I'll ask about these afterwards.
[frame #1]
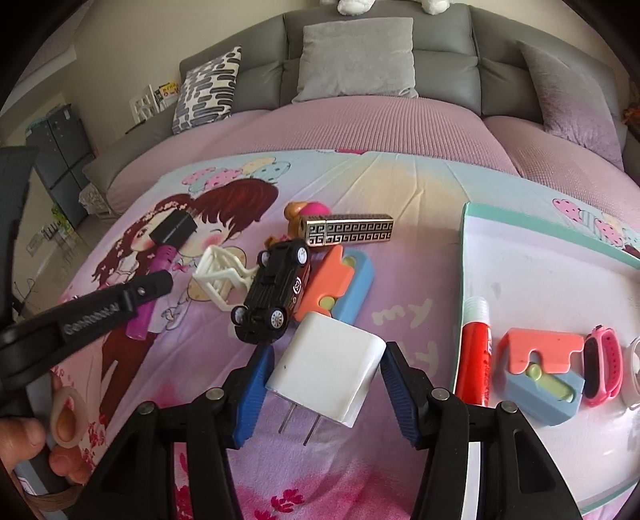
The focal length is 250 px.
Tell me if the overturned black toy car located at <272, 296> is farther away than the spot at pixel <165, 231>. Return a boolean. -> false
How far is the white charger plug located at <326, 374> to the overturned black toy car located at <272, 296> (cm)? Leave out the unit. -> 6.2
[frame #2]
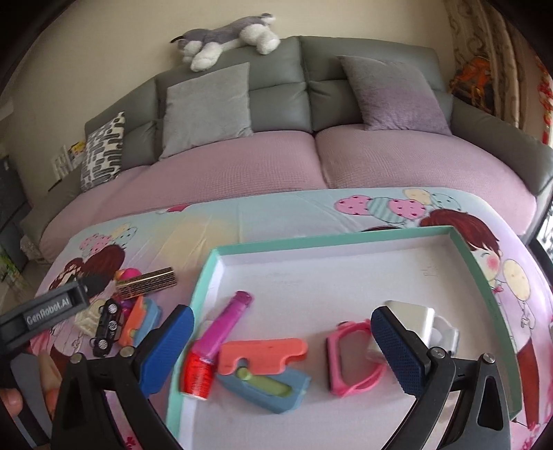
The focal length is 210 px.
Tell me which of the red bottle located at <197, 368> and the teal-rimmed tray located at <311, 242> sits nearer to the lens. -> red bottle
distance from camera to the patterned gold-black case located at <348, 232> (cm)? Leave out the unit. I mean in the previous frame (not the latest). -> 18.7
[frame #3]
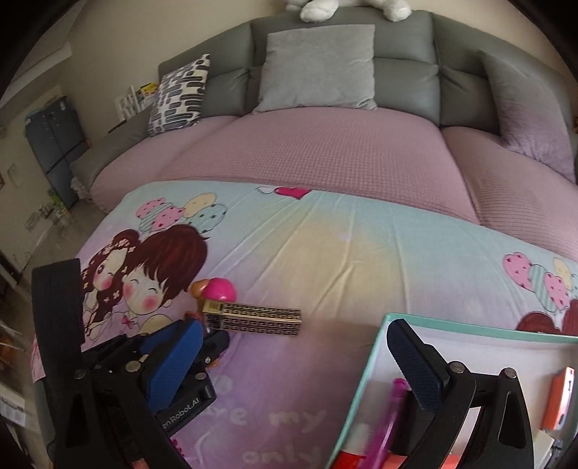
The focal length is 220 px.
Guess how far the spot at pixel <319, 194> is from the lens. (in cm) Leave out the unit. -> 30.1
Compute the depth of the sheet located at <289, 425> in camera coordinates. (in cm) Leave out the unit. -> 13.5
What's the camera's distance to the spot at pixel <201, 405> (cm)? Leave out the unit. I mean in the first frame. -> 6.7
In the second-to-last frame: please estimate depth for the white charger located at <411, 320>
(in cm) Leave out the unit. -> 12.1
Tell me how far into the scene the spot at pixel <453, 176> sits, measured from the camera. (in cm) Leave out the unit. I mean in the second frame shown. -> 36.0
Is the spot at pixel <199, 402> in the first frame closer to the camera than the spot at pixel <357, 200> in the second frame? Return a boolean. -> true
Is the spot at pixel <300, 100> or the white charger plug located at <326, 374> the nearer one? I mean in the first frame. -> white charger plug located at <326, 374>
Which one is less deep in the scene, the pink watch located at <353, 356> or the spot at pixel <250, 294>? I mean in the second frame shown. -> pink watch located at <353, 356>
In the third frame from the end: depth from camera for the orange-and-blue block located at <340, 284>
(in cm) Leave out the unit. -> 16.7
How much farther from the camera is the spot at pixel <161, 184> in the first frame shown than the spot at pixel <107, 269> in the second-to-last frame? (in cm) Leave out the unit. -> 12.7
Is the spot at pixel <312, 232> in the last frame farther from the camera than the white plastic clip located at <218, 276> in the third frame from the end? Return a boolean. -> true
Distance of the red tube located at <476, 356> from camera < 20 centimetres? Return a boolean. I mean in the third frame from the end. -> true
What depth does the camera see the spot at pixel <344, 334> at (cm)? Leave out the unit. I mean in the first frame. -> 10.5
